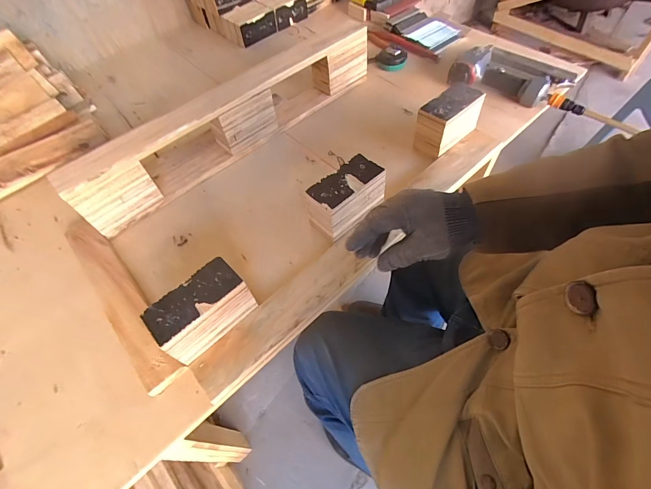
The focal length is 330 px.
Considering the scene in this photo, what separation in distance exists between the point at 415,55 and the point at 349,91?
19.8 centimetres

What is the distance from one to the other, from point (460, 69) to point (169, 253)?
0.69m

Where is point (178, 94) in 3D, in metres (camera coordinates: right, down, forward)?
(-0.358, -0.365, 0.806)

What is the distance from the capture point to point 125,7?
33.84 inches

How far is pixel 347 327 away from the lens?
54.1cm

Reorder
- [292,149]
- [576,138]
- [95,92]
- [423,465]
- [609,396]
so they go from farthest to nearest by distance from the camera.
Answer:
[576,138] > [95,92] > [292,149] > [423,465] > [609,396]

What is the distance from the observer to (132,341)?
448mm

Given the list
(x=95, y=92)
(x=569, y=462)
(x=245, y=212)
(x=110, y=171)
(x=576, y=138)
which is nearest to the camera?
(x=569, y=462)

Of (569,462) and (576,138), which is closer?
(569,462)

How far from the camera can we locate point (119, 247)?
56.0cm

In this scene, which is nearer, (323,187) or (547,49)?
(323,187)

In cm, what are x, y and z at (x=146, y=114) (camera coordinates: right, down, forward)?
(-41.5, -30.2, 76.7)

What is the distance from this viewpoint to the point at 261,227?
1.915 ft

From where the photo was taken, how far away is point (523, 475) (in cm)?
28.6

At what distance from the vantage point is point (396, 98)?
29.25 inches

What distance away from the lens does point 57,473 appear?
383mm

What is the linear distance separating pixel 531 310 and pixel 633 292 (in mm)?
77

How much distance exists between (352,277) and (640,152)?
0.34 meters

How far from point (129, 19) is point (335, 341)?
0.99m

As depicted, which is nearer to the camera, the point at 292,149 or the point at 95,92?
the point at 292,149

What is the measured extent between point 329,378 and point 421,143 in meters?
0.45

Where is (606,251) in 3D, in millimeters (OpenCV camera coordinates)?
(188, 5, 221)

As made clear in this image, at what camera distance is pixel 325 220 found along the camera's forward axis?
49.8 cm
